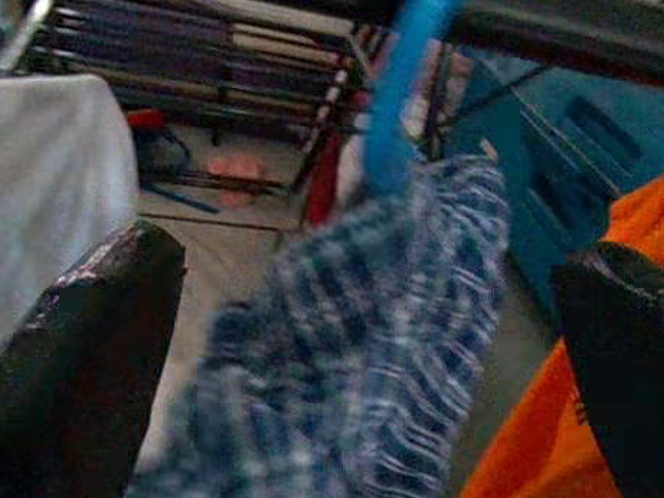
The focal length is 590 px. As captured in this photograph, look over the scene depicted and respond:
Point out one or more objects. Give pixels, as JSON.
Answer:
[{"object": "blue hanger", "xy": [415, 55]}]

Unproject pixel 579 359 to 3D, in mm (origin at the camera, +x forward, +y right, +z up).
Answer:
(94, 39, -18)

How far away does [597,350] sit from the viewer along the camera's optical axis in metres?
0.09

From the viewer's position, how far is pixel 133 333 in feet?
0.25

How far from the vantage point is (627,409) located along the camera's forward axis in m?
0.08

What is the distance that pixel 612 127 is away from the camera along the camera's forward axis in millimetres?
677

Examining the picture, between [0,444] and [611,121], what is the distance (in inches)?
29.11

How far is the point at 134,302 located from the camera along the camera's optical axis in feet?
0.25

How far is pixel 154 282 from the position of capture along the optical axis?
0.09 meters

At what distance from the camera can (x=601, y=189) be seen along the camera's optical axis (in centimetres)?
67.2

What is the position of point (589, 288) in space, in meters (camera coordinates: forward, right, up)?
(0.089, 0.039, -0.006)

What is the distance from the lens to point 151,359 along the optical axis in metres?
0.09

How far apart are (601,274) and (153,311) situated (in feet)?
0.22

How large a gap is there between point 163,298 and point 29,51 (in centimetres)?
73.5
